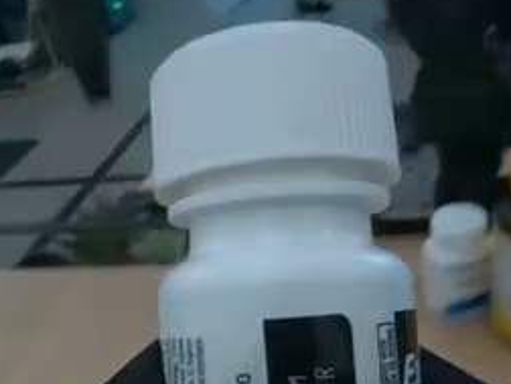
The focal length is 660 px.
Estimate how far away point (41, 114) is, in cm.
374.6
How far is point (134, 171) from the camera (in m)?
2.883
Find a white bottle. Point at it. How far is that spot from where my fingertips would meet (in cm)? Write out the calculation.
Where the fingertips would meet: at (289, 374), depth ≈ 11.0 cm
White bottle: at (288, 313), depth ≈ 8.0 cm
Ahead = object depth - fingertip depth = 8.0 - 11.0 = -3.0 cm
Right of the fingertips ≈ -0.3 cm
Down from the fingertips ≈ -1.3 cm
Distance = sqrt(ahead^2 + right^2 + down^2) = sqrt((-3.0)^2 + (-0.3)^2 + (-1.3)^2) = 3.3 cm
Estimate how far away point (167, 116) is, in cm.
9.0
